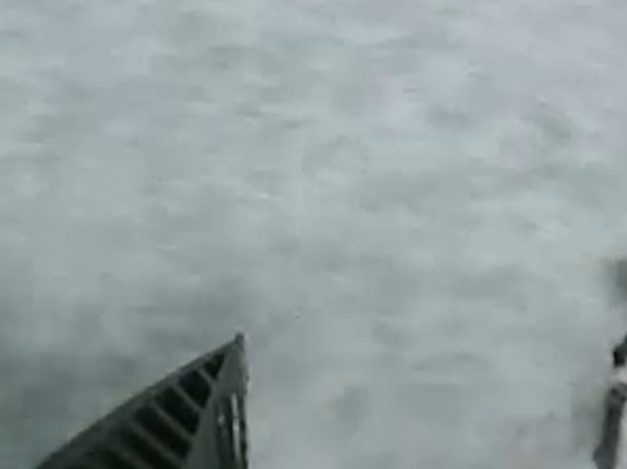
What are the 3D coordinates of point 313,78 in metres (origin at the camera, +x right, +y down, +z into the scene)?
(0.000, -0.047, 0.285)

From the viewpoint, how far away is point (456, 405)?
0.228 m

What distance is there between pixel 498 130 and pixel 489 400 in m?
0.085

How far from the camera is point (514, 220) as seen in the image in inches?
10.14

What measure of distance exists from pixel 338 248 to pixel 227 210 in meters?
0.033

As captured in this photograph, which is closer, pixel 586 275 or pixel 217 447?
pixel 217 447

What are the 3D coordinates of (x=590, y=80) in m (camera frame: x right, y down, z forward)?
(0.084, -0.047, 0.286)

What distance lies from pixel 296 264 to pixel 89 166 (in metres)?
0.067

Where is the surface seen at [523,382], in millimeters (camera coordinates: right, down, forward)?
(51, 36, 232)

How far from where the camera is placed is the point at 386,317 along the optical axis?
241 millimetres

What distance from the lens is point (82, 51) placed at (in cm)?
29.0

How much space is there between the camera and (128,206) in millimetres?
258

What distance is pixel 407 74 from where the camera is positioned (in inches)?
11.29

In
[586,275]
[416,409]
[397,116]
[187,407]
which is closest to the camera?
[187,407]

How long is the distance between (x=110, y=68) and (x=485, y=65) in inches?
4.50

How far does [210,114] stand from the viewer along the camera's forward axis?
0.277m

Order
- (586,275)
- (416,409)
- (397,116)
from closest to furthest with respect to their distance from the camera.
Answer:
(416,409) → (586,275) → (397,116)

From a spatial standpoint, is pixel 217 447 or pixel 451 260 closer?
pixel 217 447

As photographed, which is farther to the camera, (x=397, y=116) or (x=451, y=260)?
(x=397, y=116)

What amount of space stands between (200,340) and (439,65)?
0.115 m

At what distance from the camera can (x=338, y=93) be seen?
0.282 m

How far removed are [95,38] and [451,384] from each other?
15.4 centimetres

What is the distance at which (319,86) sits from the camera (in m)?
0.284
